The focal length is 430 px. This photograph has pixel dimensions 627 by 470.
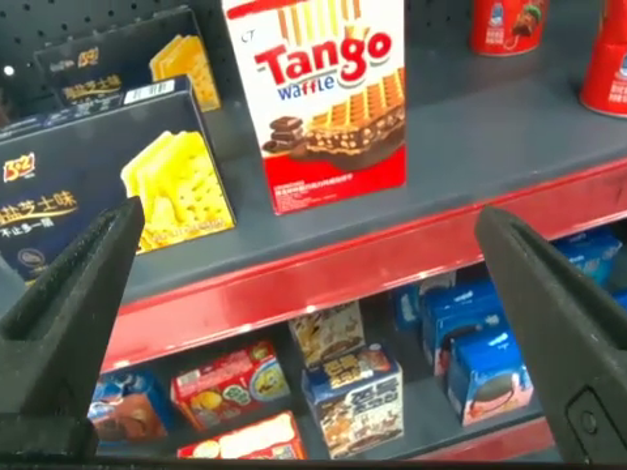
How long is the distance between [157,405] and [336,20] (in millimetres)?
553

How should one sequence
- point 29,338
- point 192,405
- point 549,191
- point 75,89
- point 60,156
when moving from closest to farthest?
point 29,338, point 60,156, point 549,191, point 75,89, point 192,405

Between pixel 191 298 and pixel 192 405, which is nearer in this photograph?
pixel 191 298

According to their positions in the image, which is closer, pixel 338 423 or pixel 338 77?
pixel 338 77

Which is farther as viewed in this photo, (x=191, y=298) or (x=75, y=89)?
(x=75, y=89)

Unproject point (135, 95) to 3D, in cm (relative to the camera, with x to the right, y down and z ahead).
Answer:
(-10.8, -8.4, 25.6)

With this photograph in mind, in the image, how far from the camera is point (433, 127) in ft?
1.27

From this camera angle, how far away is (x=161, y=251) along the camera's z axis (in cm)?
30.8

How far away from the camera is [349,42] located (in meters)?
0.25

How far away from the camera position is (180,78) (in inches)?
10.48

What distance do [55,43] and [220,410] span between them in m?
0.50

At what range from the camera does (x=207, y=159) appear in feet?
0.91

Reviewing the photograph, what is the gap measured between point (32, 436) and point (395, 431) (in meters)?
0.58

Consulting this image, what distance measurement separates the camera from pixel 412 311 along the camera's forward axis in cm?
69.3

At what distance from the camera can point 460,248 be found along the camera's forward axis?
308 millimetres

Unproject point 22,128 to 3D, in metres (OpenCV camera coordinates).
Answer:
(-0.175, -0.065, 0.250)

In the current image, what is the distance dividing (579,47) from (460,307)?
1.057 feet

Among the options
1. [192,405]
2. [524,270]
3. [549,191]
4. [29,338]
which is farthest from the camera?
[192,405]

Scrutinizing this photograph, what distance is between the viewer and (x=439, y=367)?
0.64 meters

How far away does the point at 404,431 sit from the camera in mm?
602

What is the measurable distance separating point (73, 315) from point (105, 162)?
0.21m

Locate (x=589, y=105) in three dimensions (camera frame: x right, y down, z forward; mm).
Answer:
(220, -104, 371)

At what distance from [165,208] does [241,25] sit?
12.6 cm
